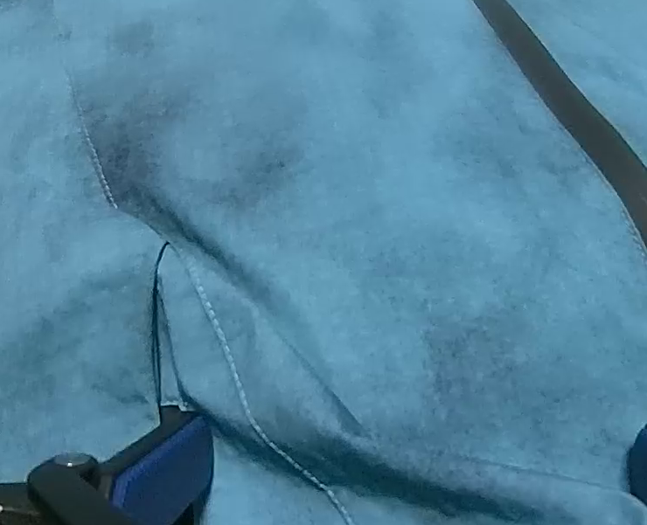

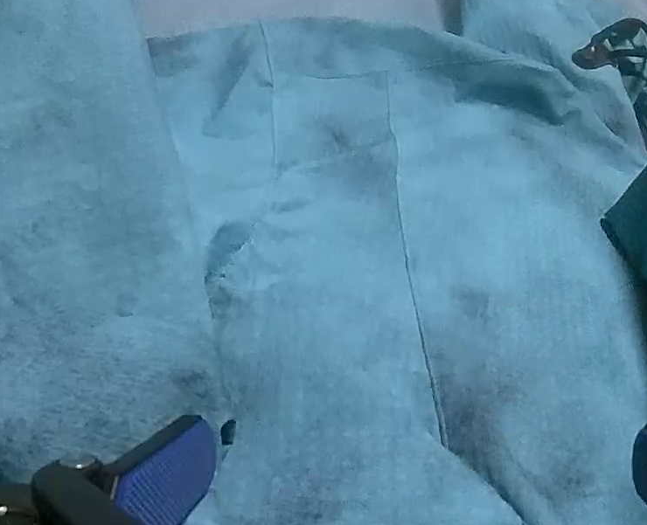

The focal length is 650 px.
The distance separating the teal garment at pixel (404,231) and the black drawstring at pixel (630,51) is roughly 300 millimeters.
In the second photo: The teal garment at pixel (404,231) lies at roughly 289 millimeters from the camera.
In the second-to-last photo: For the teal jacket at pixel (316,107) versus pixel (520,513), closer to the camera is pixel (520,513).
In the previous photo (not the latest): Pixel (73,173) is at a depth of 194 millimeters.
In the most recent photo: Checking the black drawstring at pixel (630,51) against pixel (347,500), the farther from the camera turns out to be the black drawstring at pixel (630,51).
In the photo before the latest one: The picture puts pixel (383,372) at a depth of 156 millimeters.
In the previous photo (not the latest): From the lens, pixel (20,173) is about 196 millimeters away.
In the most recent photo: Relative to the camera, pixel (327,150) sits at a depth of 307 millimeters.
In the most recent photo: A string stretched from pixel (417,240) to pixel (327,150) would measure 62 millimeters.
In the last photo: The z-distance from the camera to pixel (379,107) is 333 millimeters.
